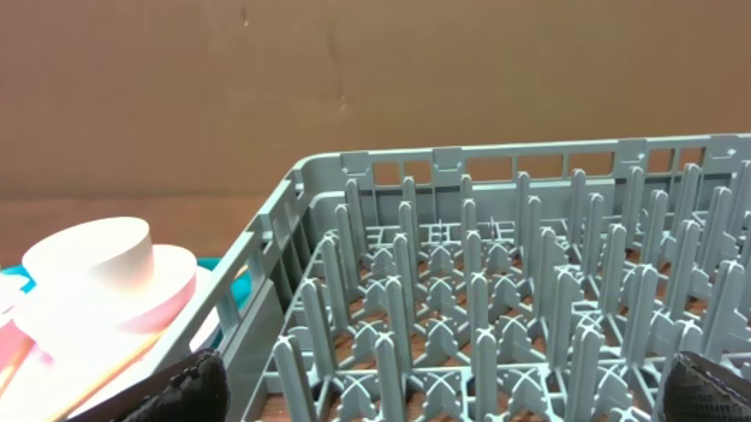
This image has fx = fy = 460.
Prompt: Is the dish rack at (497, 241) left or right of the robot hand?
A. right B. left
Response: A. right

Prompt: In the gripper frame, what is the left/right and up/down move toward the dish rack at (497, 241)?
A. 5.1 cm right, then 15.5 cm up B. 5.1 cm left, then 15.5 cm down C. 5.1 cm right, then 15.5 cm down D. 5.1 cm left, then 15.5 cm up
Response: C. 5.1 cm right, then 15.5 cm down

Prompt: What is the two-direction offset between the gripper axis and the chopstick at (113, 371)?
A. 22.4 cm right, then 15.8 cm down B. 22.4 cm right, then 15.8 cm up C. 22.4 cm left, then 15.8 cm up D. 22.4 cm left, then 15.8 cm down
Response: D. 22.4 cm left, then 15.8 cm down

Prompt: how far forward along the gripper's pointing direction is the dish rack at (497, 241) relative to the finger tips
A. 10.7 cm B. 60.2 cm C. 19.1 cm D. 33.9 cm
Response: D. 33.9 cm

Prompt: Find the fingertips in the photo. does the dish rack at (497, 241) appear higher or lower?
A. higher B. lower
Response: A. higher

